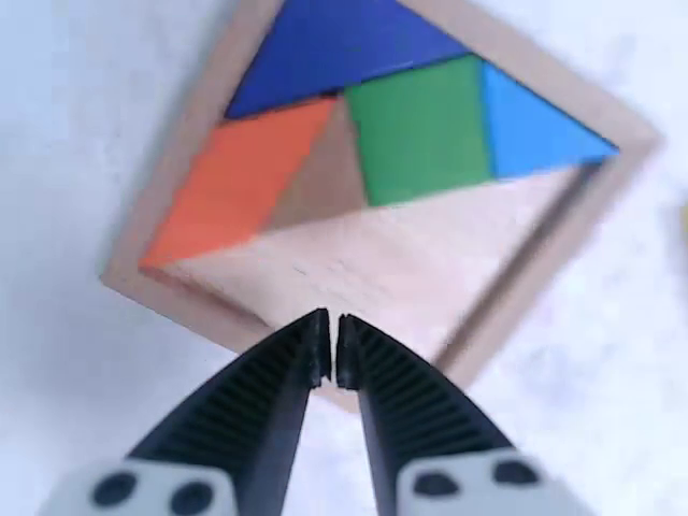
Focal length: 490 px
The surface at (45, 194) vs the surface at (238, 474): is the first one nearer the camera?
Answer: nope
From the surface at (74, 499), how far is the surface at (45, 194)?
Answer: about 12.3 cm
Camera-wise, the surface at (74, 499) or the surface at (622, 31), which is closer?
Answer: the surface at (74, 499)
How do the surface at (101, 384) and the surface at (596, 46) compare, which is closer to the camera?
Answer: the surface at (596, 46)
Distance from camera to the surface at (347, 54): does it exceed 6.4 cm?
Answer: yep
